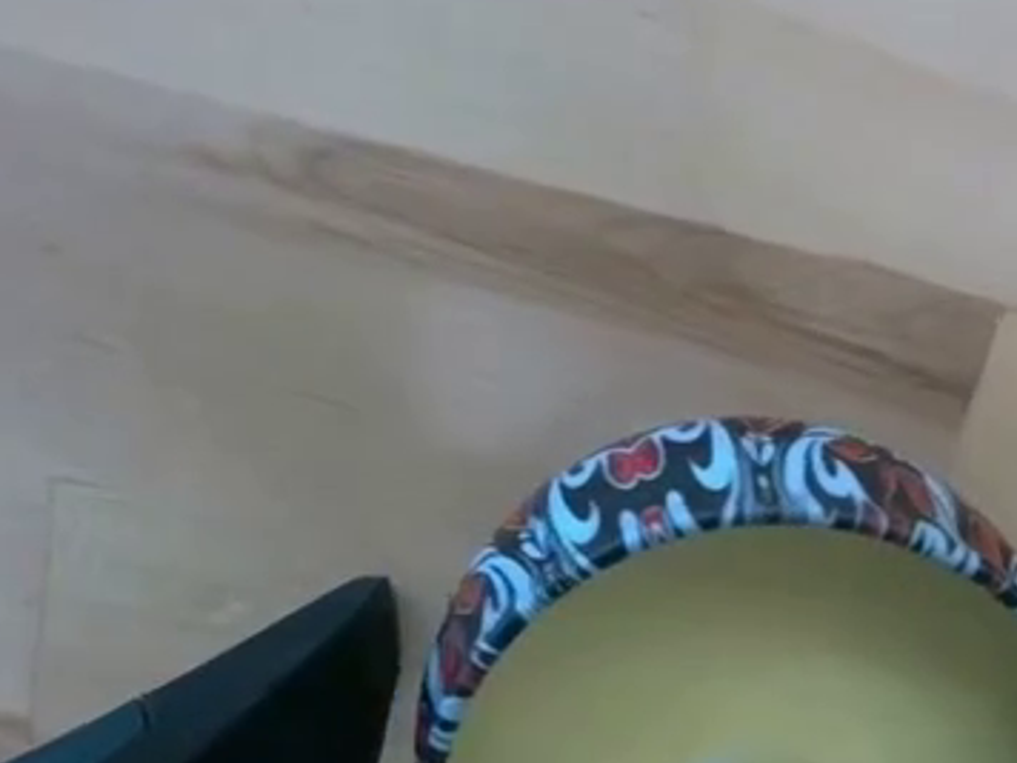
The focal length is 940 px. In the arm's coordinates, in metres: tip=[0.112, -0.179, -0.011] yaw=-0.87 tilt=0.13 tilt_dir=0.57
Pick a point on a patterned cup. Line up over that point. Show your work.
Patterned cup: pixel (764, 712)
Spot straight below the gripper: (720, 629)
Offset right in the picture ~ 0.000 m
Offset up in the picture ~ 0.004 m
Picture right, in the arm's axes = (cos(yaw), sin(yaw)) = (cos(-0.87), sin(-0.87)) = (0.645, -0.764)
Picture up, in the arm's axes = (-sin(yaw), cos(yaw)) = (0.764, 0.645)
Move = offset right * picture right + offset up * picture up = 0.000 * (0.645, -0.764) + 0.004 * (0.764, 0.645) = (0.003, 0.003) m
Goal = tip + move = (0.112, -0.179) + (0.003, 0.003) = (0.115, -0.176) m
Distance to move = sqrt(0.003**2 + 0.003**2) = 0.004 m
Lined up already (within 0.02 m)? 0.004 < 0.02, so yes
